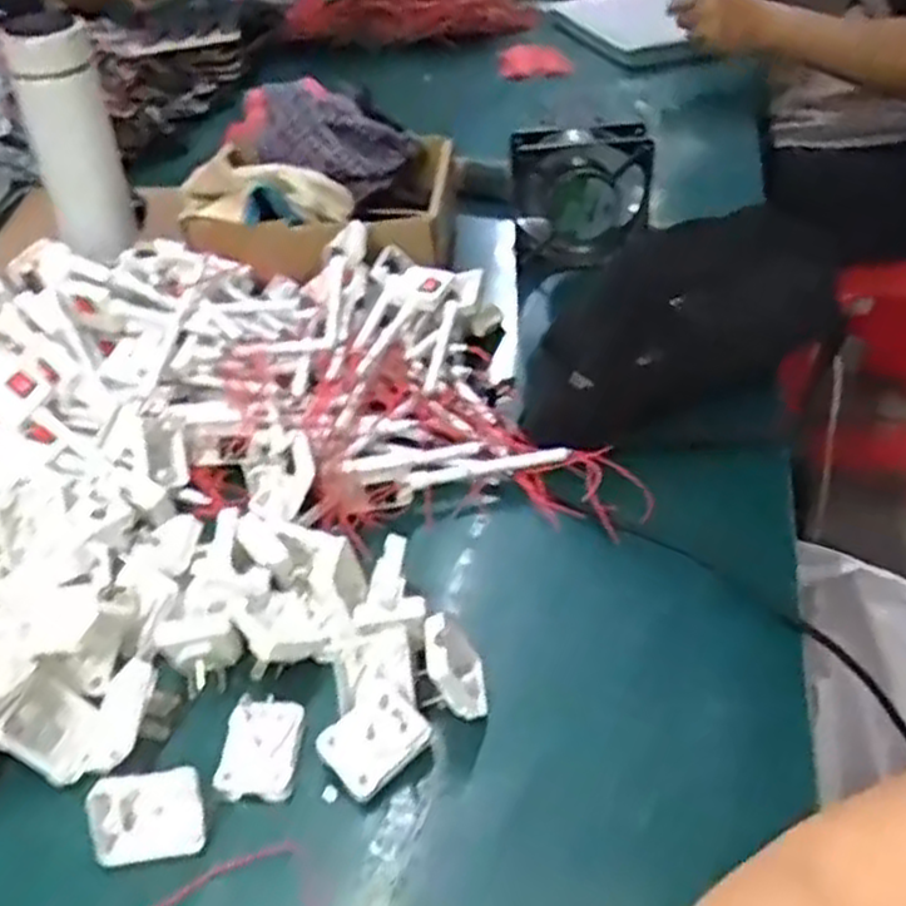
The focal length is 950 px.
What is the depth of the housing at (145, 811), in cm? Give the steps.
Endpoints: (87, 825), (204, 806)
True span ≈ 5.5 cm
Apparent span = sqrt((204 - 87)^2 + (825 - 806)^2) = 119 px
Depth = focal length * true span / apparent span = 950 * 5.5 / 119 = 43.9 cm
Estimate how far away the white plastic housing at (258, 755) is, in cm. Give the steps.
Endpoints: (270, 697), (250, 797)
True span ≈ 5.1 cm
Apparent span = sqrt((270 - 250)^2 + (797 - 697)^2) = 102 px
Depth = focal length * true span / apparent span = 950 * 5.1 / 102 = 47.5 cm
